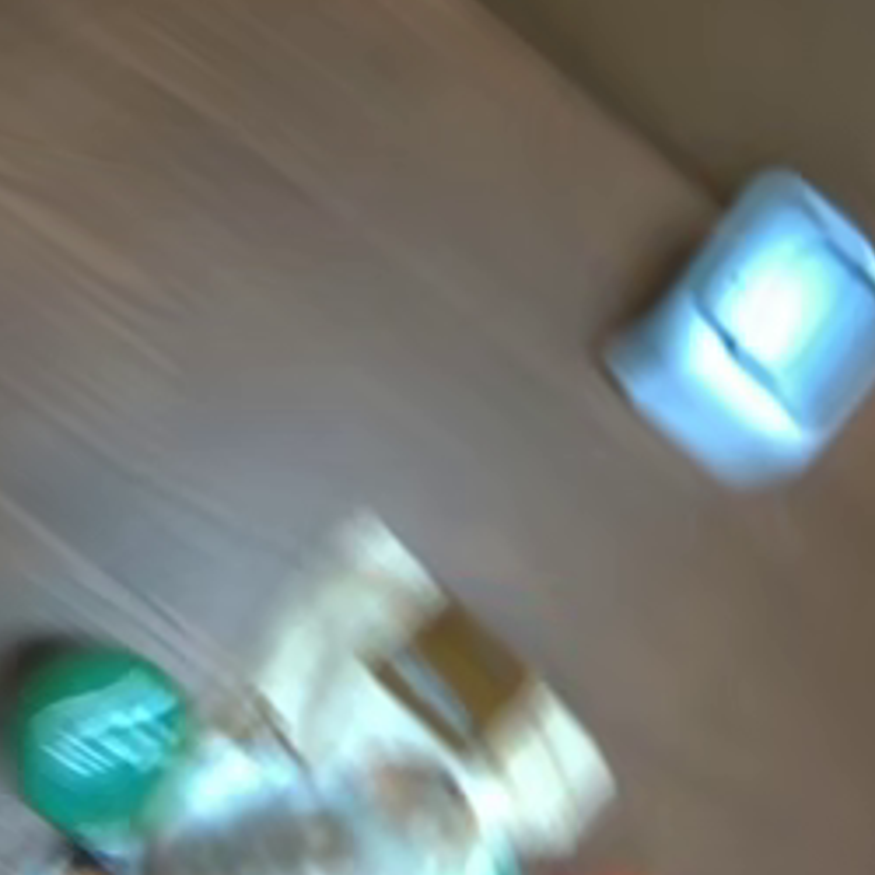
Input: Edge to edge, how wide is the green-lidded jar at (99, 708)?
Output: Roughly 6.2 centimeters
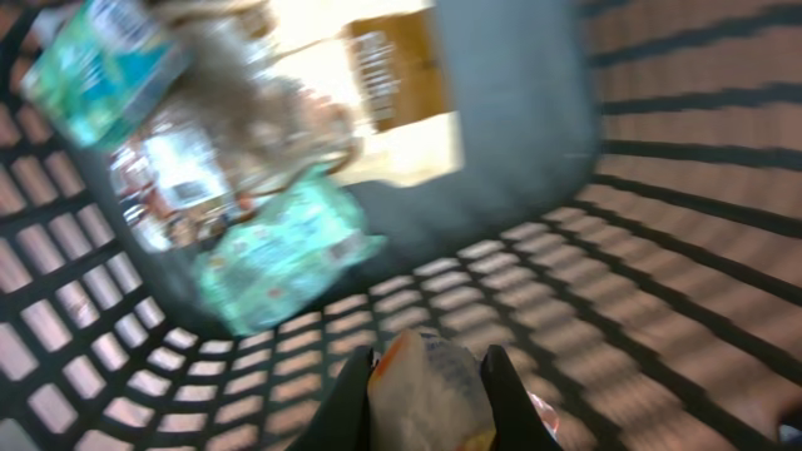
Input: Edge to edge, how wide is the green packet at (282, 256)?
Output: Roughly 7.1 centimeters
